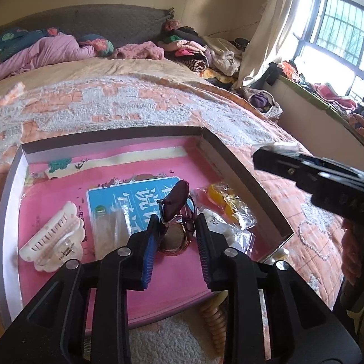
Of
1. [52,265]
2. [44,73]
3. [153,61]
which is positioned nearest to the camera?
[52,265]

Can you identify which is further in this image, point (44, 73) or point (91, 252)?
point (44, 73)

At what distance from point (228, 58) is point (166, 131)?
1.586 metres

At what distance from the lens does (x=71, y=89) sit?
40.0 centimetres

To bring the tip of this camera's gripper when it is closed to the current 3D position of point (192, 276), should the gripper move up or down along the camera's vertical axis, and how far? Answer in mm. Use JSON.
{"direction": "down", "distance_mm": 59}

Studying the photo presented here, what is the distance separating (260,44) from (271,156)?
183.5 centimetres

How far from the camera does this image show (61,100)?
337mm

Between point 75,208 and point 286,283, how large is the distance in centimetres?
16.7

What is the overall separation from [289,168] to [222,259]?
82 mm

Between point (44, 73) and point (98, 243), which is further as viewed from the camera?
point (44, 73)

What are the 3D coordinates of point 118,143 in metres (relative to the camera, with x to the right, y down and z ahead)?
(-0.093, -0.056, 0.237)

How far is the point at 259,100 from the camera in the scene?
4.277 feet

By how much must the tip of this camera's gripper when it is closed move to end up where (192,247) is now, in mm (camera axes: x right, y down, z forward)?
(16, 36, 39)

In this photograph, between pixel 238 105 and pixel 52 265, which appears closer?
pixel 52 265

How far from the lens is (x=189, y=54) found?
1.241m

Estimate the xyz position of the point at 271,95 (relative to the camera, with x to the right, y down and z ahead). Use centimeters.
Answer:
(87.0, -82.1, 135.2)

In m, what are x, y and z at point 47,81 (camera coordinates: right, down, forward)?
(-0.565, -0.427, 0.469)

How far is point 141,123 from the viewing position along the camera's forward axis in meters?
0.316

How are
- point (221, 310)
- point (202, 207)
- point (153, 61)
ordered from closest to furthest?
point (221, 310)
point (202, 207)
point (153, 61)

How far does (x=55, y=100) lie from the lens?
13.12 inches

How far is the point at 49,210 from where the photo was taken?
149 mm

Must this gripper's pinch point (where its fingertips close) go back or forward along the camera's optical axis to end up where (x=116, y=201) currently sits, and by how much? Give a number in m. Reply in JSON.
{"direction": "forward", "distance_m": 0.051}

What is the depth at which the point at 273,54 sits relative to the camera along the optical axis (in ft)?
3.900

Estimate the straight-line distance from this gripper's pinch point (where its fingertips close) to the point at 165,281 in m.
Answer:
0.060

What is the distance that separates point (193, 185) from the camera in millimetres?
233

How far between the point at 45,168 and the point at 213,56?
5.629 feet

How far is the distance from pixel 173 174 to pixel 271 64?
1974 mm
